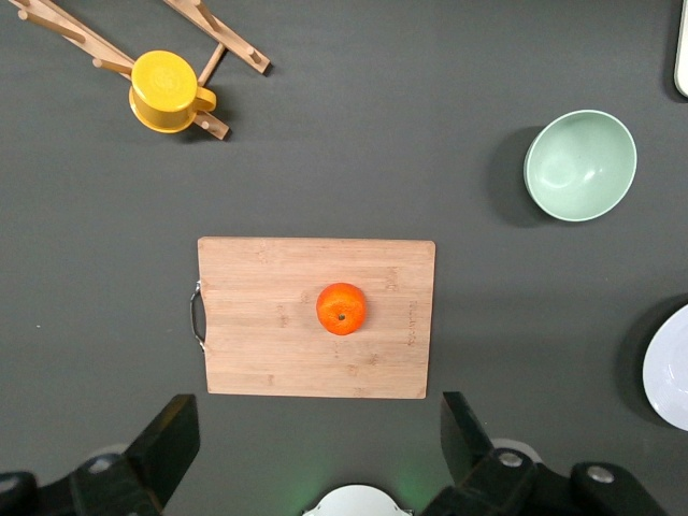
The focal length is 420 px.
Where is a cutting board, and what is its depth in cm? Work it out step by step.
Pixel: (269, 346)
Edge pixels: (205, 315), (430, 320)
Span in pixels = sqrt((430 - 205)^2 + (320 - 315)^2) = 225 px
Actual span: about 32.5 cm
Depth = focal length * actual span / span in pixels = 420 * 32.5 / 225 = 60.7 cm
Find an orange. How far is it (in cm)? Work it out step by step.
Pixel: (340, 305)
Edge pixels: (341, 283), (341, 334)
Span in pixels = 334 - 283 = 51 px
Actual span: about 6.9 cm
Depth = focal length * actual span / span in pixels = 420 * 6.9 / 51 = 56.8 cm
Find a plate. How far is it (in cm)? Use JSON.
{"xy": [664, 366], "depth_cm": 60.1}
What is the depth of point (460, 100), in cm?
54.7
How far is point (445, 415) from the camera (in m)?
0.142
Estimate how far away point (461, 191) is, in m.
0.572
